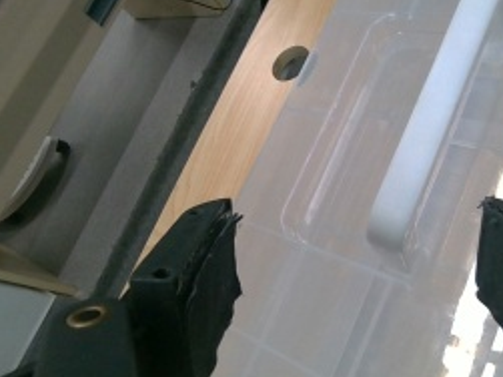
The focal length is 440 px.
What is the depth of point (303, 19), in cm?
52.6
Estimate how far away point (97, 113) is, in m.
1.778
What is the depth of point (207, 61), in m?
1.582
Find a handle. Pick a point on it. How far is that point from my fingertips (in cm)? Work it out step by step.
Where the fingertips would meet: at (350, 232), depth ≈ 11.4 cm
Handle: at (435, 115), depth ≈ 13.3 cm
Forward = object depth - fingertip depth = 13.3 - 11.4 = 1.9 cm
Right of the fingertips ≈ 2.8 cm
Down from the fingertips ≈ -3.5 cm
Total distance = √(forward² + right² + down²) = √(1.9² + 2.8² + (-3.5)²) = 4.9 cm
